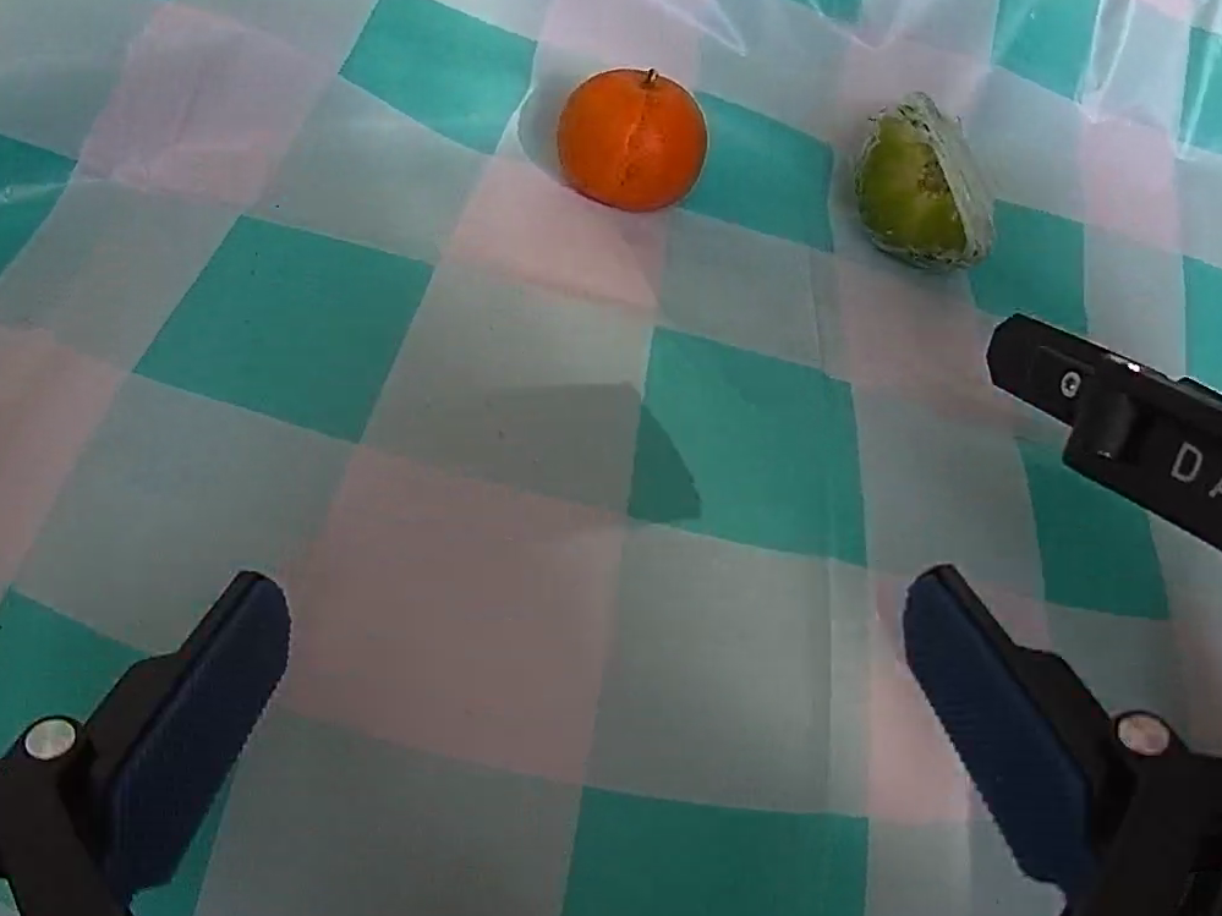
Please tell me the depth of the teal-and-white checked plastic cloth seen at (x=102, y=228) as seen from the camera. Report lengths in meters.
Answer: Depth: 0.168 m.
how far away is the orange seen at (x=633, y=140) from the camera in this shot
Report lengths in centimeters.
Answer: Estimated at 20.2 cm.
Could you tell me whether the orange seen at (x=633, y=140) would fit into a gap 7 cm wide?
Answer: yes
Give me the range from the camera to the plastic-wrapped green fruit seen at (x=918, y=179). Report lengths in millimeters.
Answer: Estimated at 217 mm.
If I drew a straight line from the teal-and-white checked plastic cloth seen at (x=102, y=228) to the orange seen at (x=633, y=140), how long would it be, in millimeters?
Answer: Straight line: 149 mm.
